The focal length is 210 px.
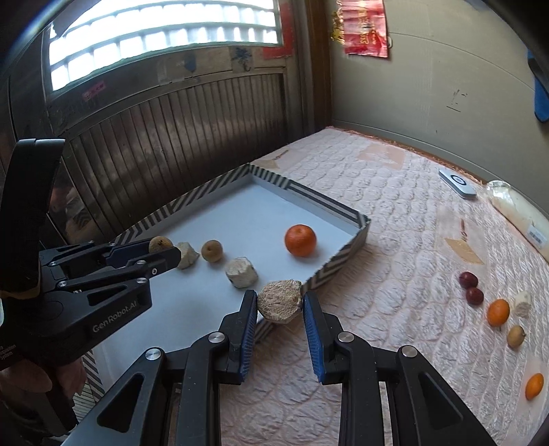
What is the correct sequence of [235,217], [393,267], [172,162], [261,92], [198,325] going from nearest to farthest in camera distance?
[198,325] < [393,267] < [235,217] < [172,162] < [261,92]

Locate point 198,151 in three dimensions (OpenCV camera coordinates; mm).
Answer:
(-181, -216, 438)

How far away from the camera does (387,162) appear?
1.282ft

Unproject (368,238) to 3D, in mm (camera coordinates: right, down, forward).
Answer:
(115, -7, 243)

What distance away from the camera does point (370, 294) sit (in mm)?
190

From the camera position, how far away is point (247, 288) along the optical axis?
208 millimetres

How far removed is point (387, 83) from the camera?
49.3 centimetres

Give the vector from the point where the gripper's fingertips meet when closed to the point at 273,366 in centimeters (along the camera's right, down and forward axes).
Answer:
(-0.2, 6.4, 2.4)

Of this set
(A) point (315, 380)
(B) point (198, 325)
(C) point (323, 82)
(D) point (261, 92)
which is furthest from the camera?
(C) point (323, 82)

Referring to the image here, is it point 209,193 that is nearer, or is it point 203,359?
point 203,359

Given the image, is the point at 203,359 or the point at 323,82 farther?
the point at 323,82

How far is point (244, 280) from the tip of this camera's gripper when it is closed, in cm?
7.9

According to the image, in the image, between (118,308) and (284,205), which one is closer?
(118,308)

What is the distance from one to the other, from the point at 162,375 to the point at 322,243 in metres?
0.212

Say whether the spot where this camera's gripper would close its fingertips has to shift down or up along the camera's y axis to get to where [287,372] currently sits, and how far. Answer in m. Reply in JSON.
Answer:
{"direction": "down", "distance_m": 0.067}

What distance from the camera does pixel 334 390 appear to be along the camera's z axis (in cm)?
13.3

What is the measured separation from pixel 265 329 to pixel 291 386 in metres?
0.053

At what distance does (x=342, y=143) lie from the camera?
48.0 cm

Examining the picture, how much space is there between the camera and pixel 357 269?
0.212 m

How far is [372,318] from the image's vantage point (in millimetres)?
173

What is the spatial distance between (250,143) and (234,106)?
5.02 inches

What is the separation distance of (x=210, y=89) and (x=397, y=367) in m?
0.549

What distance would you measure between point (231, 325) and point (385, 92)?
2.680ft

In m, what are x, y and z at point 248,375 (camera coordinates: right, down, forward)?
(-0.022, 0.108, 0.148)

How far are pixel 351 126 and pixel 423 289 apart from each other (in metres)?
0.733

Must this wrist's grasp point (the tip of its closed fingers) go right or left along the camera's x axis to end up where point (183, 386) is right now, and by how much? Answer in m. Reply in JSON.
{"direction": "left", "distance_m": 0.030}

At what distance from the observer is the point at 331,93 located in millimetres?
649
